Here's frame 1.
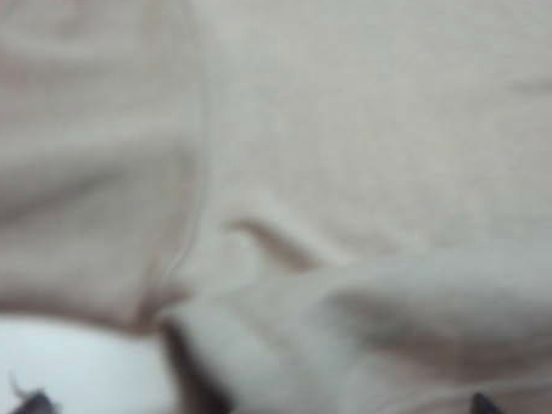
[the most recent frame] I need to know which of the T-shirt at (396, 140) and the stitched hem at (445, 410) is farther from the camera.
T-shirt

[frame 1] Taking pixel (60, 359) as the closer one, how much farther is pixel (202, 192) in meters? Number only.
0.029

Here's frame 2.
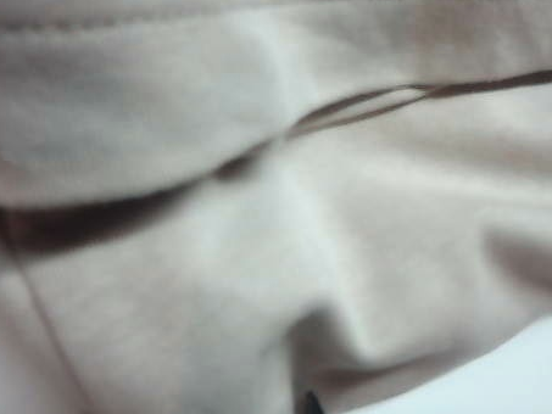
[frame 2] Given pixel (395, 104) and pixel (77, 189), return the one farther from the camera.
pixel (395, 104)

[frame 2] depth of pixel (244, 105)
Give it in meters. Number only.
0.090

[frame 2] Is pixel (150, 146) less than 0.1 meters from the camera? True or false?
true

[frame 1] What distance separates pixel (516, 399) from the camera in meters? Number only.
0.180

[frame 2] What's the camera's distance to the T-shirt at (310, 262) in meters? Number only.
0.101

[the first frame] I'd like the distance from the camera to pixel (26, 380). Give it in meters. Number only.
0.172

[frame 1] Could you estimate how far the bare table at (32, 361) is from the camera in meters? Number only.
0.174

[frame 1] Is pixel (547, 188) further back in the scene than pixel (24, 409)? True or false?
true

